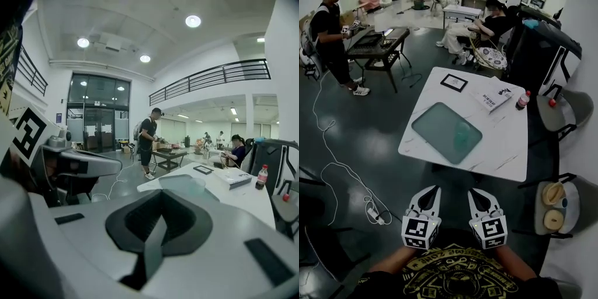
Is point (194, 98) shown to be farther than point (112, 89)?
No

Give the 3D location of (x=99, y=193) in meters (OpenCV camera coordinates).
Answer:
(-0.928, 0.800, 1.476)

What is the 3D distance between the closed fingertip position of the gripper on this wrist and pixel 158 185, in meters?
0.459

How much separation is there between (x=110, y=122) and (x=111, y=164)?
17.782ft

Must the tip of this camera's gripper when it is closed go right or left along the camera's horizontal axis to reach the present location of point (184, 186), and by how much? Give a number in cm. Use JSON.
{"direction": "right", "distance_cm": 20.3}

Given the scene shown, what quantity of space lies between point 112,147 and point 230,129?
24.342 ft

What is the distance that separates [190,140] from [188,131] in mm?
694

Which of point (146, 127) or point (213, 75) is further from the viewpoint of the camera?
point (213, 75)

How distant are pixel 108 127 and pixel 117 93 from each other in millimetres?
2128

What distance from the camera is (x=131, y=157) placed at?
3.872 m

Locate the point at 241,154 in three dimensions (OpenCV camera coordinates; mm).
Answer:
(1678, 117, 1120)

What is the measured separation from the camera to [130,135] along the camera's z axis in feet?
17.685

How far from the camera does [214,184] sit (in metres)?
0.458

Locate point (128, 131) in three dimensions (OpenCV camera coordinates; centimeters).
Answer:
(-130.8, -110.8, 547.3)

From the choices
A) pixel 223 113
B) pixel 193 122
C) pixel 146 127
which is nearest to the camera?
pixel 146 127

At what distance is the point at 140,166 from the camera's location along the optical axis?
2.852 metres

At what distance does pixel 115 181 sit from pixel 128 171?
22.85 inches

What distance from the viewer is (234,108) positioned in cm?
241.0

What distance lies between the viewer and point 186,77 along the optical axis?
9.945 ft

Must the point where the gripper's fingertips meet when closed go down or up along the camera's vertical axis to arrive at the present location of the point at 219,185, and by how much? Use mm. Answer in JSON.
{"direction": "down", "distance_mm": 187}

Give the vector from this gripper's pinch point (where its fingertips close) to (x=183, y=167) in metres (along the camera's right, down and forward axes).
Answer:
(0.313, 0.121, 0.679)

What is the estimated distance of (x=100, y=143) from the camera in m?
4.737

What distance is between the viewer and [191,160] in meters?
3.592

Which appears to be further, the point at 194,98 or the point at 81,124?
the point at 81,124

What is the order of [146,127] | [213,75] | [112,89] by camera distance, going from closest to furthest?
[146,127] < [213,75] < [112,89]

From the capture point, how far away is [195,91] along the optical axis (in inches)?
108.98

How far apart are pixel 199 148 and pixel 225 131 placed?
2.174 metres
